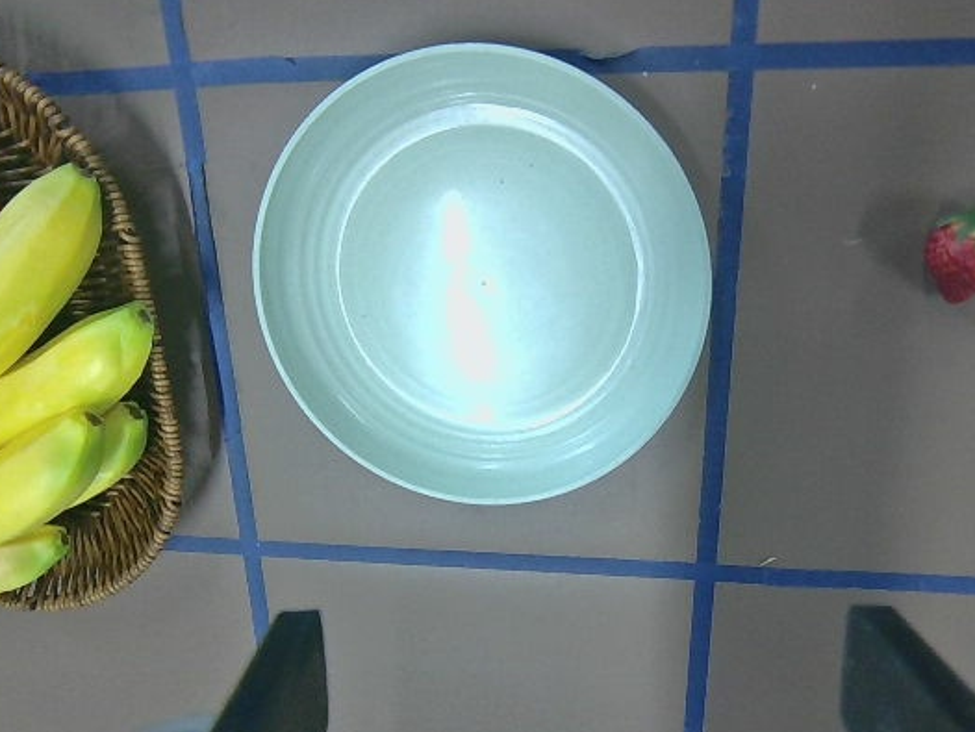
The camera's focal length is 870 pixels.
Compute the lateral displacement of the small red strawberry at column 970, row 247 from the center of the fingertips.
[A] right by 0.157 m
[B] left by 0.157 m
A
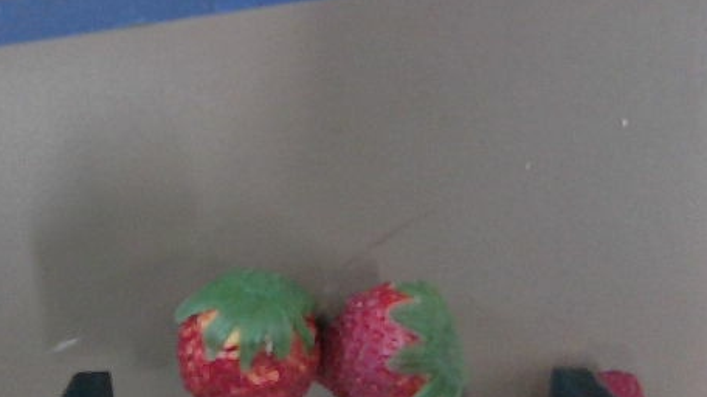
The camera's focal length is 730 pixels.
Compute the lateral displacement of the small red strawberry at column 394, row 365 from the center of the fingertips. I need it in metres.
Right by 0.013 m
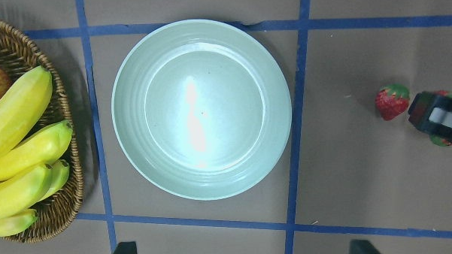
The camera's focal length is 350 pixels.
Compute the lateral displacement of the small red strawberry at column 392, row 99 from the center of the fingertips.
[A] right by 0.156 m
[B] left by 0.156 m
A
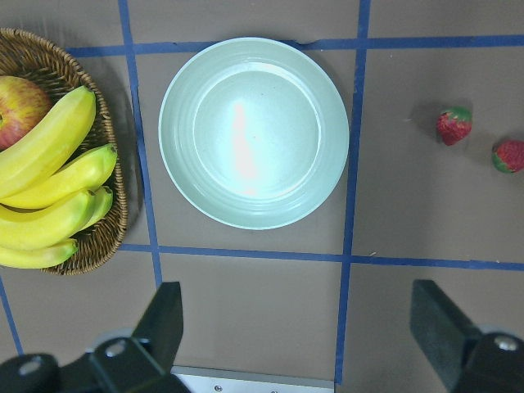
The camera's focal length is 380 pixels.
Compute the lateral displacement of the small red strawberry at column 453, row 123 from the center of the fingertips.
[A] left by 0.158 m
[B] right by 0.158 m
B
